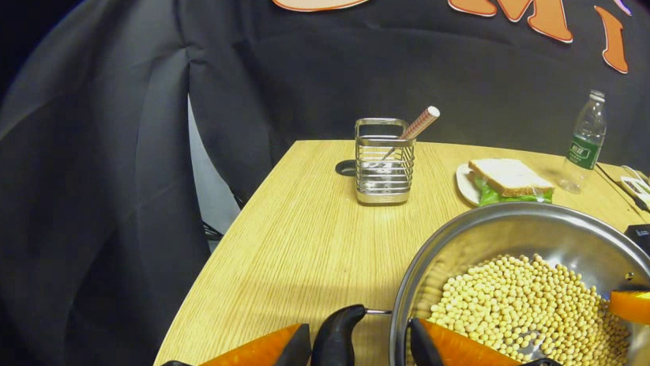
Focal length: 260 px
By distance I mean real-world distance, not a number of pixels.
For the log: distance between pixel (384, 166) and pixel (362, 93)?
29.6 cm
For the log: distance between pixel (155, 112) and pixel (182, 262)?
41.6 cm
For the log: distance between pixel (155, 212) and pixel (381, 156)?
50.8 cm
